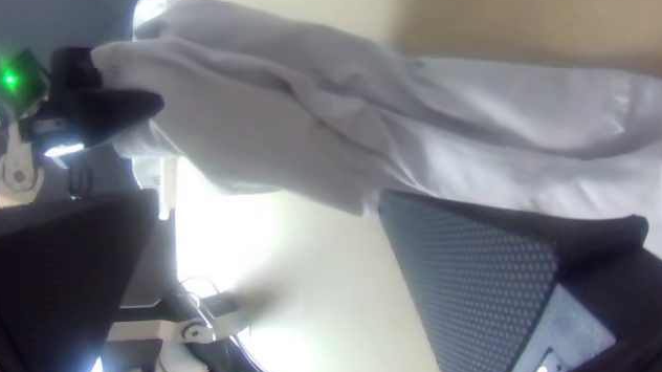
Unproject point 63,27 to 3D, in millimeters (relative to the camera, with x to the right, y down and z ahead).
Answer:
(-1166, -646, 1139)

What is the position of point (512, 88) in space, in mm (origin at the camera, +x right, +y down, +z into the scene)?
(140, -65, 241)

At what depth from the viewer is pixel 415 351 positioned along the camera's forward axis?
0.353 metres

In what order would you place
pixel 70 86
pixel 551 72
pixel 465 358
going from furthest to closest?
1. pixel 70 86
2. pixel 551 72
3. pixel 465 358

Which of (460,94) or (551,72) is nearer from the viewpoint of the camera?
(551,72)

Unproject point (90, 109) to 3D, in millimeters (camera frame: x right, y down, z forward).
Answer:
(-177, -50, 220)

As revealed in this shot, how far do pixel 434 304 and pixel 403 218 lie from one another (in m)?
0.026

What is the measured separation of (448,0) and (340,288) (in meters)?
0.327

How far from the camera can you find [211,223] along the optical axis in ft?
2.084

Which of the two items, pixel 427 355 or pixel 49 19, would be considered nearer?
pixel 427 355

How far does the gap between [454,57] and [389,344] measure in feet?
0.993

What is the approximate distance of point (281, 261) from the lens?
0.495 meters

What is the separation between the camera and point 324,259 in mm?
432

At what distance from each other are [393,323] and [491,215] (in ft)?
1.095

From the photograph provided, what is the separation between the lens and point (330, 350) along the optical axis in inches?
17.77

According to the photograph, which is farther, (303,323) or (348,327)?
(303,323)

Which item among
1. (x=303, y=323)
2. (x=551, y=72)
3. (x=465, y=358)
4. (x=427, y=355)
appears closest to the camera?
(x=465, y=358)

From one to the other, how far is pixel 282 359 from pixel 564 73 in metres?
0.540

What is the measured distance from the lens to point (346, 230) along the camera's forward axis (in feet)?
1.311

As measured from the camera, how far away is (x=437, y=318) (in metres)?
0.084

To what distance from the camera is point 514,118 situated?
24.2cm

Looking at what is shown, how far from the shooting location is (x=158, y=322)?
1.794 ft
